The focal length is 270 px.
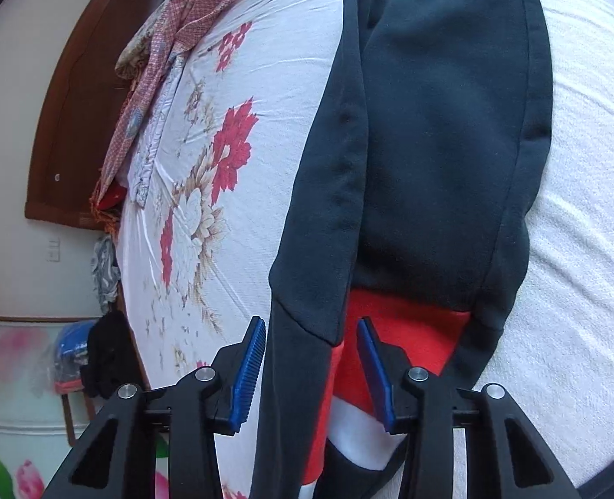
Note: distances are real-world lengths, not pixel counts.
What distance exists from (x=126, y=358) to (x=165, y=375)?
21.55 inches

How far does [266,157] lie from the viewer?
0.23 meters

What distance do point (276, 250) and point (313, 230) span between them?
9.1 cm

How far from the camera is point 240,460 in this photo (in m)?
0.24

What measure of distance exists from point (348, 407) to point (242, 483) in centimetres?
25.6

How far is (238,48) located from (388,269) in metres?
0.39

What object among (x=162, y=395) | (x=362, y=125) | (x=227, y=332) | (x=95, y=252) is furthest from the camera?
(x=95, y=252)

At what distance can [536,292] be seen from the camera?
8.9cm

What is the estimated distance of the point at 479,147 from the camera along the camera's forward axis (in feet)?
0.34

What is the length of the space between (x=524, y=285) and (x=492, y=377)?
4.8 cm

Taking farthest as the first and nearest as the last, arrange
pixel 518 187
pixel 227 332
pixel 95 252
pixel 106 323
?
1. pixel 95 252
2. pixel 106 323
3. pixel 227 332
4. pixel 518 187

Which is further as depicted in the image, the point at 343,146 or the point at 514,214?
the point at 343,146

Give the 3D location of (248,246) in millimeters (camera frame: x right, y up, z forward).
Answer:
(-52, 3, 239)

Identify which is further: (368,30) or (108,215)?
(108,215)

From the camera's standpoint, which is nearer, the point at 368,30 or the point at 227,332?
the point at 368,30

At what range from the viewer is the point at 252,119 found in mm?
254

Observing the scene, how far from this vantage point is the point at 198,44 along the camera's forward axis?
0.48 m

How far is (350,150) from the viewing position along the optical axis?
13.5 cm

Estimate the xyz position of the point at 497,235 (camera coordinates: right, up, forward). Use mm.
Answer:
(86, 7, 99)

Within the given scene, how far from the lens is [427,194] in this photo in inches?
4.58

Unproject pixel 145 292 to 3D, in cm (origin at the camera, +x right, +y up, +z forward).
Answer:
(-38.1, -9.7, 54.3)

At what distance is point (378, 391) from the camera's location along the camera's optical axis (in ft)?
0.23

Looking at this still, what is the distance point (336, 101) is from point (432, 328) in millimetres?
139
